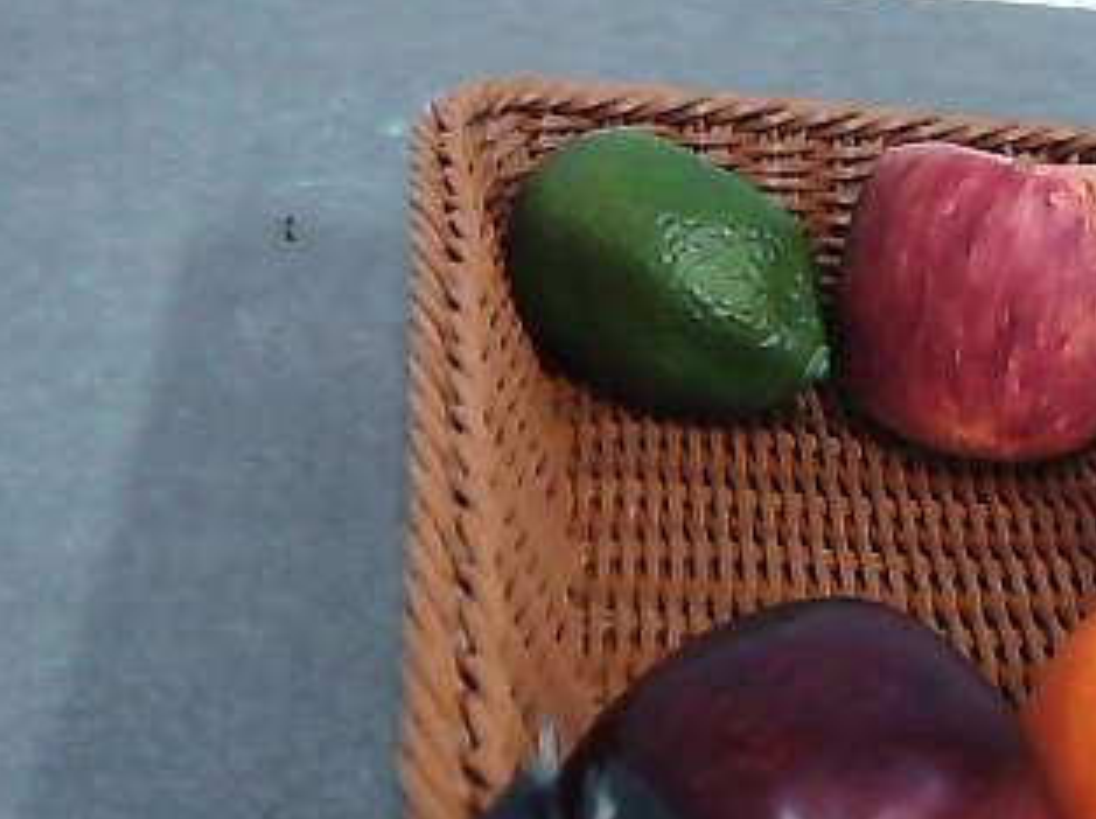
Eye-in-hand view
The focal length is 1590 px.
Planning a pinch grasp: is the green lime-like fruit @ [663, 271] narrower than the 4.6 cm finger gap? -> no
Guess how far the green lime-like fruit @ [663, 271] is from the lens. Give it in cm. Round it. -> 35 cm
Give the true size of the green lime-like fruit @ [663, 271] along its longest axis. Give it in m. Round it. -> 0.08 m
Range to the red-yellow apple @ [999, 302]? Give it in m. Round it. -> 0.34 m
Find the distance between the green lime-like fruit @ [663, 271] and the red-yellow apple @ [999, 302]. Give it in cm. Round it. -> 7 cm
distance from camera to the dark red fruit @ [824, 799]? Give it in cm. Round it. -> 20 cm
